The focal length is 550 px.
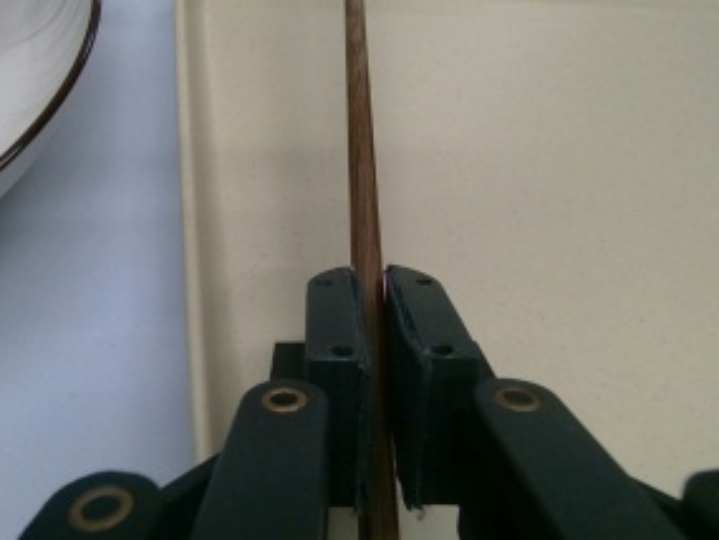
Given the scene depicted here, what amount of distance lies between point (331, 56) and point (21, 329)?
0.117 meters

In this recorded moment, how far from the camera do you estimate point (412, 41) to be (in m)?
0.183

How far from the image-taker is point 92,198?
0.126 m

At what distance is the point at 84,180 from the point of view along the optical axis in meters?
0.128

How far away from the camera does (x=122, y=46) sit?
0.510ft

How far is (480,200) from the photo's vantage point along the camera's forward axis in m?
0.151

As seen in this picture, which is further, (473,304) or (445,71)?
(445,71)

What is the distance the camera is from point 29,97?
12.5cm

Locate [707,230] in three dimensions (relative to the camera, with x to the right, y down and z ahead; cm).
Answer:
(9.8, -1.1, 16.4)

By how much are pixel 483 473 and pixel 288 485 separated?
2.7cm

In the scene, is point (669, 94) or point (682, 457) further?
point (669, 94)

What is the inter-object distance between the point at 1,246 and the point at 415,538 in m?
0.104

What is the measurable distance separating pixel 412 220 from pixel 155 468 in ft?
0.273

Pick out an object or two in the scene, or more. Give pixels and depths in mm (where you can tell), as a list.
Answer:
- chopstick (359, 142)
- tray (611, 195): 163 mm

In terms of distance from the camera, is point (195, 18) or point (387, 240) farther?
point (195, 18)

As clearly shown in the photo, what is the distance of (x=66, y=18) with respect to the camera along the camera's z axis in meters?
0.128

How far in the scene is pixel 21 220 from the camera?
0.389 feet

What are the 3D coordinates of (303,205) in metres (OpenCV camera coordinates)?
(-0.014, -0.016, 0.136)
